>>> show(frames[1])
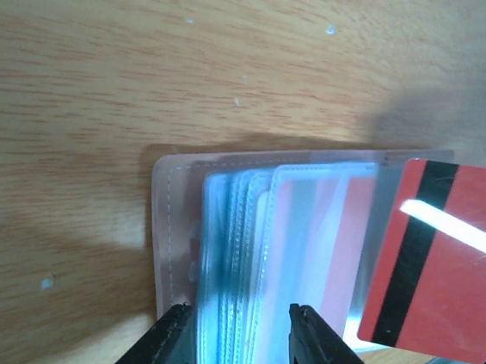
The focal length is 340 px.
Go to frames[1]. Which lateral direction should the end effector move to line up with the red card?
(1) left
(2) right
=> (2)
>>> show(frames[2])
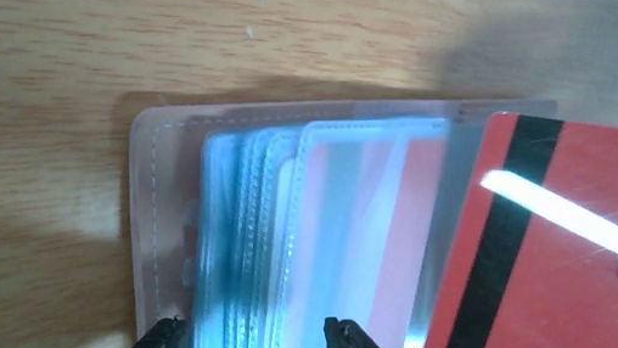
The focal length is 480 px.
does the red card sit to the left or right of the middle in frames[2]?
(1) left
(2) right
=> (2)
